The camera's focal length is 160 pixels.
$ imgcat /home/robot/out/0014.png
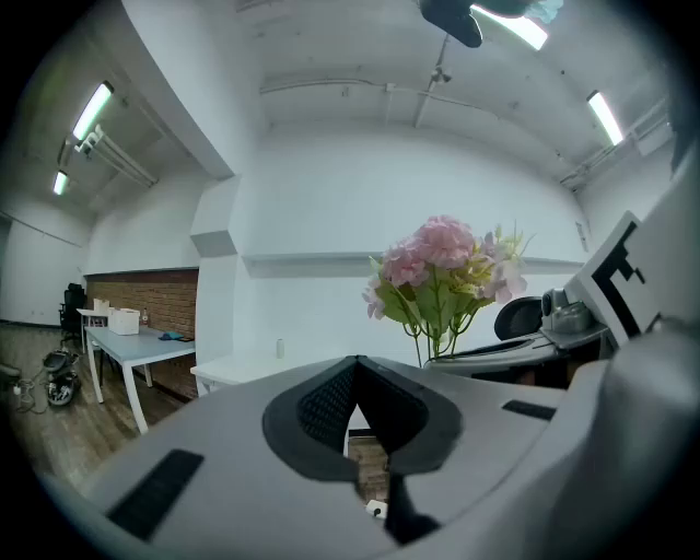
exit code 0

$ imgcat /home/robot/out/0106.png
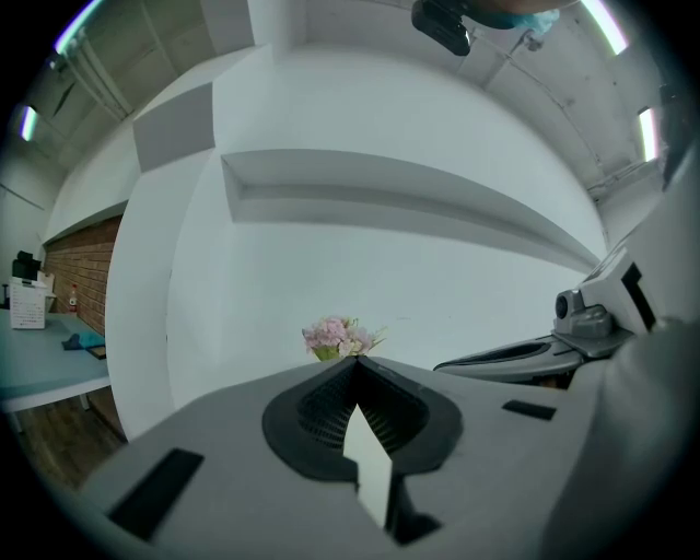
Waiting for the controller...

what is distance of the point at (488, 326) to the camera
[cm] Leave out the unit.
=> 50
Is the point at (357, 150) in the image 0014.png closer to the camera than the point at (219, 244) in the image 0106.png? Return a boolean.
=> False
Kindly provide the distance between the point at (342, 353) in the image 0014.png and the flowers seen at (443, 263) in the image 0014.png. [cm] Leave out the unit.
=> 117
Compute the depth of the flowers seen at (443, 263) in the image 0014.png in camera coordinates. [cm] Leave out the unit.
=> 10
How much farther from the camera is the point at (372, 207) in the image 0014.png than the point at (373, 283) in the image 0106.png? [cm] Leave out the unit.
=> 69
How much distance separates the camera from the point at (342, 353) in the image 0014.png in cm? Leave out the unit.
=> 113
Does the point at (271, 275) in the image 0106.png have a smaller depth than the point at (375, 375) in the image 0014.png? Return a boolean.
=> False
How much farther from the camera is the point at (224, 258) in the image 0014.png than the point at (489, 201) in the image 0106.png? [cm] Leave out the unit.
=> 58
